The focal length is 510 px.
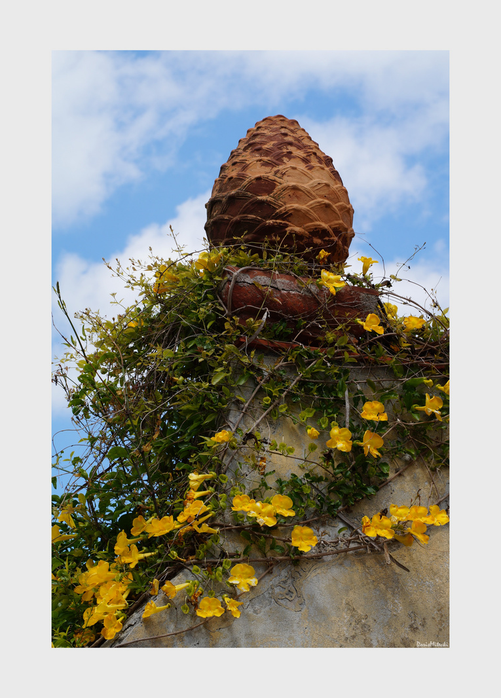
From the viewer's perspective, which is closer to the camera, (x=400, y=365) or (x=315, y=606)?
(x=315, y=606)

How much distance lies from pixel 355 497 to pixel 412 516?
228 millimetres

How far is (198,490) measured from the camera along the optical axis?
6.43ft

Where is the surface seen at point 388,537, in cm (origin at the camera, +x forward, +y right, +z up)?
(179, 49, -67)

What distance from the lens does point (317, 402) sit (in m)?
2.08

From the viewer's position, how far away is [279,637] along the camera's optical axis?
1771mm

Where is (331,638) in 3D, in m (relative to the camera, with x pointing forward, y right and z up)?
(1.80, 0.29, -1.03)

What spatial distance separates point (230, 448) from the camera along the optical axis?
1.87 m

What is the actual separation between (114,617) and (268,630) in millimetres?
543

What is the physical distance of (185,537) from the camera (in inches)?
75.2

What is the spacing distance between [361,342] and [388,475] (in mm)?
579

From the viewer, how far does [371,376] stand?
7.18ft

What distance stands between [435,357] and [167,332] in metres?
1.21

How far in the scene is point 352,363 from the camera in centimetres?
217

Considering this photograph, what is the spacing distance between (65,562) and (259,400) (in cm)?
116

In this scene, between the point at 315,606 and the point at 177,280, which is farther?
the point at 177,280

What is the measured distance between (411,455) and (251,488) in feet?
2.24

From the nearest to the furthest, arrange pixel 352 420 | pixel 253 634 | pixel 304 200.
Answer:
pixel 253 634 < pixel 352 420 < pixel 304 200

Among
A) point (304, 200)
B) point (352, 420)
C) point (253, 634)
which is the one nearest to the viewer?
point (253, 634)

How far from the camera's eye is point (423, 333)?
233 cm

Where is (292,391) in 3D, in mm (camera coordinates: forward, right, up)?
(2037, 168, -170)

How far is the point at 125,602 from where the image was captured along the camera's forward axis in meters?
1.82

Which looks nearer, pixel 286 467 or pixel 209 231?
pixel 286 467
